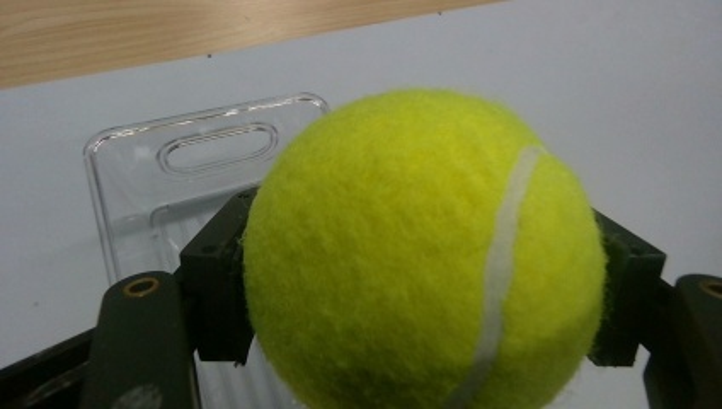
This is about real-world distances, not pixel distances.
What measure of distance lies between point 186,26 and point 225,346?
0.914 feet

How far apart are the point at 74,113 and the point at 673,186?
1.491 feet

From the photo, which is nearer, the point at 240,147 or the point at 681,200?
the point at 240,147

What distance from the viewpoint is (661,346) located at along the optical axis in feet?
0.225

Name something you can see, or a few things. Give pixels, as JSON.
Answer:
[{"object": "ball", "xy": [424, 254]}]

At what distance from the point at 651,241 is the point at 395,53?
248mm

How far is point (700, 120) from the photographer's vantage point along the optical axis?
35.1 centimetres

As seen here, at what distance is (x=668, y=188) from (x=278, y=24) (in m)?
0.350

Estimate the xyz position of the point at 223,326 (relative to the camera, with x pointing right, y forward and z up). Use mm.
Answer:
(-27, 73, -24)

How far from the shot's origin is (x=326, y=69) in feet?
0.926

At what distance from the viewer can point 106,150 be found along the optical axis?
151mm

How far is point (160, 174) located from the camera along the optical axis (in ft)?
0.629

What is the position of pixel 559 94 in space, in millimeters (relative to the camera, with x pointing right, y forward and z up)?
(175, 324, 97)

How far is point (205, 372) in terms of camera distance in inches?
7.43

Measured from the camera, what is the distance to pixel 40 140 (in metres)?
0.221

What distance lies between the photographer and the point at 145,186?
20.2cm

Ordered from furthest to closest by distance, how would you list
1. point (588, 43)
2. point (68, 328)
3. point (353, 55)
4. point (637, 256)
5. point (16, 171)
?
point (588, 43) → point (353, 55) → point (16, 171) → point (68, 328) → point (637, 256)
